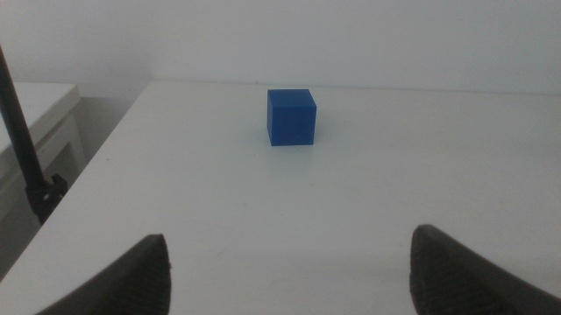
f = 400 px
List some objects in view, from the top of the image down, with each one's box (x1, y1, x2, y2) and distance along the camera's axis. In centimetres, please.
- black metal pole: [0, 46, 67, 225]; 46.6 cm
- white cabinet: [0, 82, 86, 220]; 53.1 cm
- blue cube: [267, 89, 316, 146]; 44.5 cm

